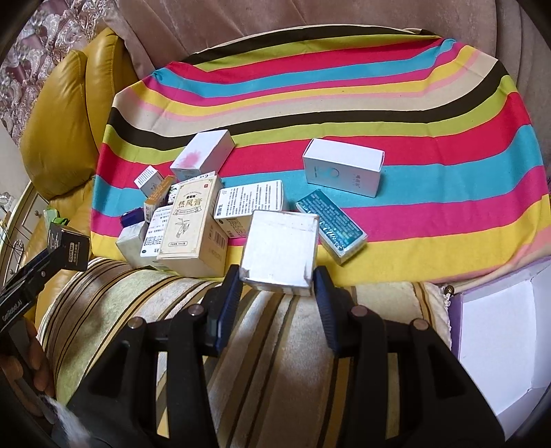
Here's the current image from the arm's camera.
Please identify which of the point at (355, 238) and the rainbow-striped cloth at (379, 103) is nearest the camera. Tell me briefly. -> The point at (355, 238).
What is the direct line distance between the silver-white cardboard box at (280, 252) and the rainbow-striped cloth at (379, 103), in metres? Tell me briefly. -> Close to 0.373 metres.
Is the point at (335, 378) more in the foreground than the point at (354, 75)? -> yes
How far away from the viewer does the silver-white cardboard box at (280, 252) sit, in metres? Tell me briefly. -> Close to 0.110 metres.
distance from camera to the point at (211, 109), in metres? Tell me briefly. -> It's roughly 0.469 metres from the lens.
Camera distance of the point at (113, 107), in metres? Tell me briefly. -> The camera is 0.324 metres from the point at (113, 107).
